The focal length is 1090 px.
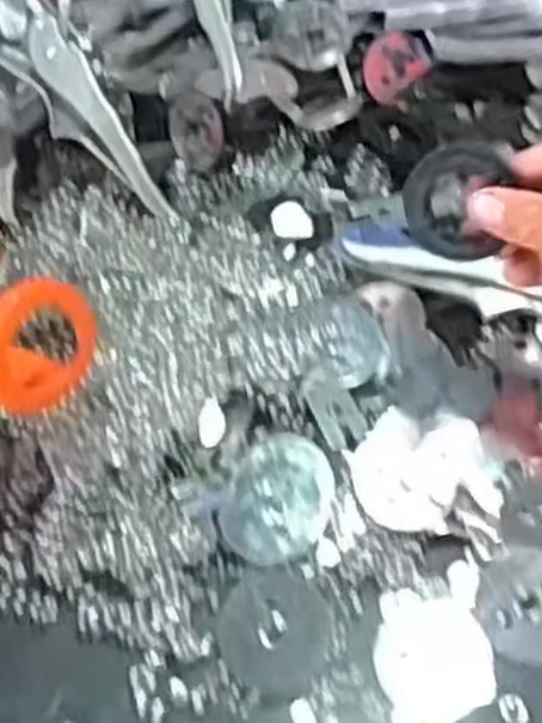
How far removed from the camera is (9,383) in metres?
0.439

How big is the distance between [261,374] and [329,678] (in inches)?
5.49

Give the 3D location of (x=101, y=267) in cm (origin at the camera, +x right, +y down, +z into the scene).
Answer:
(-8.7, -5.0, 56.7)

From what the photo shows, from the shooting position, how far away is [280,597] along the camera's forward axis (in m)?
0.473

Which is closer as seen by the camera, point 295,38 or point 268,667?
point 268,667

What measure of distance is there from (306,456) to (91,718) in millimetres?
139

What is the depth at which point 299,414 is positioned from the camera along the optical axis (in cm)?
51.5

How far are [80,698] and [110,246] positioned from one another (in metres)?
0.224

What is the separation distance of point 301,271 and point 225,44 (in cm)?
13.2

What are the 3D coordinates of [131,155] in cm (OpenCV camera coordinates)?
(-7.5, -11.1, 58.0)

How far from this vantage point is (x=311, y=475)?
1.630 feet

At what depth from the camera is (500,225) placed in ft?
1.381

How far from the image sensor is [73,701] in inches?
18.41

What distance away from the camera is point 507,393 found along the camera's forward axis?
51.5cm

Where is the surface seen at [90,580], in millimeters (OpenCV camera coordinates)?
(-78, 94, 491)

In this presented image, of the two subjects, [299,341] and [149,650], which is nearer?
[149,650]

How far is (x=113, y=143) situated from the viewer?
0.576 meters

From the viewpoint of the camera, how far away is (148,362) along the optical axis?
520 millimetres

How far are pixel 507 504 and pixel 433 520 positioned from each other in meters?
0.034

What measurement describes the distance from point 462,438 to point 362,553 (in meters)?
0.071

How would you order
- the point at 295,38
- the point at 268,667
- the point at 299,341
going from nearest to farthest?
the point at 268,667
the point at 299,341
the point at 295,38

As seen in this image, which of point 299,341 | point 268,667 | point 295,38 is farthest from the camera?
point 295,38
